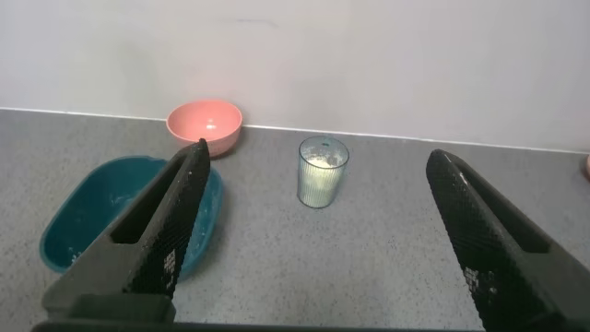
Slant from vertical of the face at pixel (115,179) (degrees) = 15°
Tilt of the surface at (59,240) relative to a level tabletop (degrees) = 77°
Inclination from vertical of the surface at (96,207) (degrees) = 14°
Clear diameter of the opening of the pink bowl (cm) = 13.5 centimetres
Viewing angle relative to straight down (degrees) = 48°
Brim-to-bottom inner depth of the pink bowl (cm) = 5.9 centimetres
